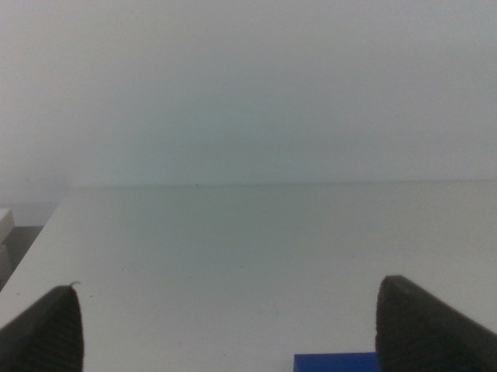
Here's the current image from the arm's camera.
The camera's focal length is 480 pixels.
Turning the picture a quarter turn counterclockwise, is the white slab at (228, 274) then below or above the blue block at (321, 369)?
below

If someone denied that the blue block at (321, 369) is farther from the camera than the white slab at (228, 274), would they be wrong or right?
right

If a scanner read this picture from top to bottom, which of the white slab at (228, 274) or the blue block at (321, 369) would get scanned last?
the blue block

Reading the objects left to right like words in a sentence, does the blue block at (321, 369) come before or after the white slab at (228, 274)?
after

